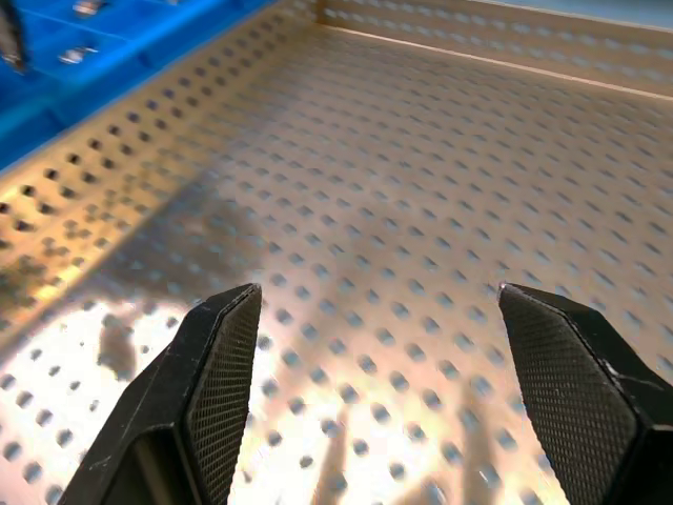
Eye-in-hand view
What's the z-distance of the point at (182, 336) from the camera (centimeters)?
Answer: 7.3
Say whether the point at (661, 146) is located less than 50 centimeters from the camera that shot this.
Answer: Yep.
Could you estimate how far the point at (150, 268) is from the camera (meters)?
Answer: 0.225
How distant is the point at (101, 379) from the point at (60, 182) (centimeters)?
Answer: 13.5
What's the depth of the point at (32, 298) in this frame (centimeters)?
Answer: 21.8
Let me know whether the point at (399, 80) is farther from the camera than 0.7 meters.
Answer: Nope.
